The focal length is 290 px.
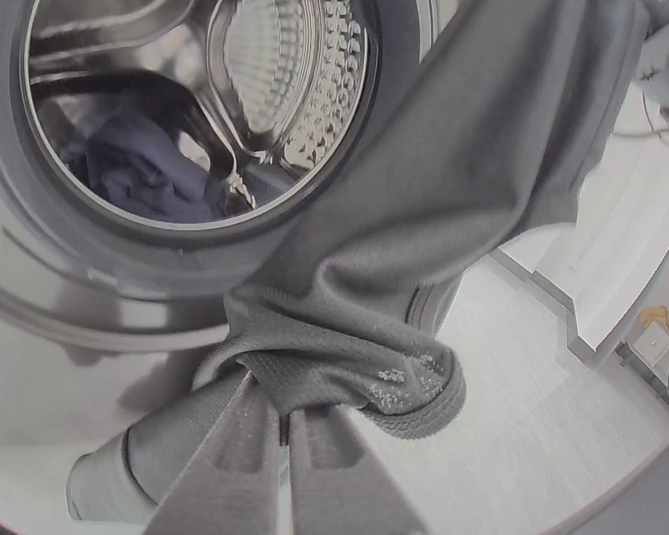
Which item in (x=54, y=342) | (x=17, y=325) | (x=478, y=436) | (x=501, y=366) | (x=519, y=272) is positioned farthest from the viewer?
(x=519, y=272)

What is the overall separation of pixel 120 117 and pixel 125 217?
6.05 inches

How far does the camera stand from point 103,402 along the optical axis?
0.843ft

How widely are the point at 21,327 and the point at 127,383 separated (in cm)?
13.9

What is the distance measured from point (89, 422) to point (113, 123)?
365 millimetres

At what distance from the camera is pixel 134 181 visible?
0.27 metres

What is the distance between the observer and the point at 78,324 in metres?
0.18

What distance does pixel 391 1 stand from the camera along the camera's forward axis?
0.566 feet

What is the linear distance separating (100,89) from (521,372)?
4.532ft

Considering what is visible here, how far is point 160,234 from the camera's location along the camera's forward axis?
23.6 cm

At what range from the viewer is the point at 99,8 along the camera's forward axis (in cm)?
19.0

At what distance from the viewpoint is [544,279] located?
2161 millimetres

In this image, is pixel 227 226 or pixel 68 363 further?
pixel 227 226

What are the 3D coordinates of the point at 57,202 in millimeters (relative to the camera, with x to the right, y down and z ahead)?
(-163, -31, 124)

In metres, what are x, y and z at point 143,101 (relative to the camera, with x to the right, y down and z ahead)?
(-0.262, -0.225, 0.308)

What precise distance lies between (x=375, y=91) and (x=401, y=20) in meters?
0.08

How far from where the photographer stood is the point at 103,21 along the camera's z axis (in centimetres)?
20.2

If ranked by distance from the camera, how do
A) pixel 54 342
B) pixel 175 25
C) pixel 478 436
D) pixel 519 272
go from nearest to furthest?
pixel 54 342, pixel 175 25, pixel 478 436, pixel 519 272

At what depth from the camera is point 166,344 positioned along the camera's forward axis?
24.7 cm

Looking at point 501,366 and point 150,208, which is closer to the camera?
point 150,208

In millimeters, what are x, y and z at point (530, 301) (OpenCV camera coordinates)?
(1267, 260, 1796)

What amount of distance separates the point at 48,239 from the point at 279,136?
1.427 ft

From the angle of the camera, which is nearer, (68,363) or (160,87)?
(68,363)
